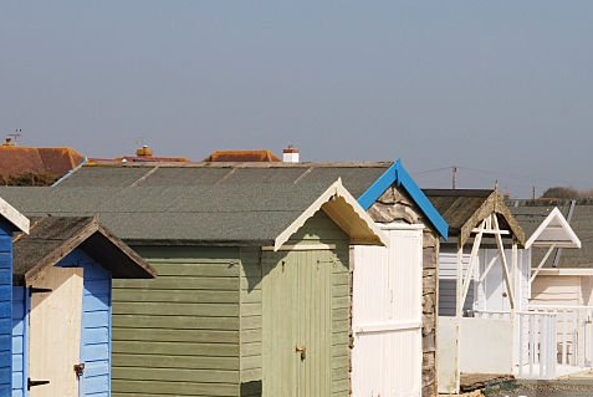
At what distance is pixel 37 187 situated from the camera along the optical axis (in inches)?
709

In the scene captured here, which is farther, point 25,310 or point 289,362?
point 289,362

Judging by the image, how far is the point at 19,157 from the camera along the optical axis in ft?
207

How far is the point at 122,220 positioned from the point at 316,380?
2.73 metres

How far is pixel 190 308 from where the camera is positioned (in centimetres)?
1440

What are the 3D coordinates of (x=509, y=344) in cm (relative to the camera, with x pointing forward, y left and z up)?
(2363, -346, -237)

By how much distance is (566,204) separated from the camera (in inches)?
1193

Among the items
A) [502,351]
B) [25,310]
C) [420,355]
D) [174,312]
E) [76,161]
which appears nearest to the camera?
[25,310]

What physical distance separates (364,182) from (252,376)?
15.2 ft

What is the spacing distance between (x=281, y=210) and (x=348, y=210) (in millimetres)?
1375

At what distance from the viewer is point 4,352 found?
11.5 meters

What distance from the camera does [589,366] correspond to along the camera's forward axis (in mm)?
25789

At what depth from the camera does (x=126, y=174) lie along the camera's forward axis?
18694mm

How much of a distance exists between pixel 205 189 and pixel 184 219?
1362mm

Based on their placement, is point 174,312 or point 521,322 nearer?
point 174,312

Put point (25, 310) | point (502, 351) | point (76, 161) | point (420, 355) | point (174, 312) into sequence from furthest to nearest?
point (76, 161) → point (502, 351) → point (420, 355) → point (174, 312) → point (25, 310)

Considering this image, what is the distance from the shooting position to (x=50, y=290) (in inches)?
498

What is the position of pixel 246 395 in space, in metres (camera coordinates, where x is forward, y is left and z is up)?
(14.38, 0.49, -1.94)

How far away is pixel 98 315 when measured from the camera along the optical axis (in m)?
13.3

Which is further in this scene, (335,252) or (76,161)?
(76,161)

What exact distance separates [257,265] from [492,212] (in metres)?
8.63

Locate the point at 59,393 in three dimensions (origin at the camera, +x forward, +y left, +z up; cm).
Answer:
(1266, 205, -169)

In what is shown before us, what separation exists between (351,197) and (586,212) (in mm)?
14667
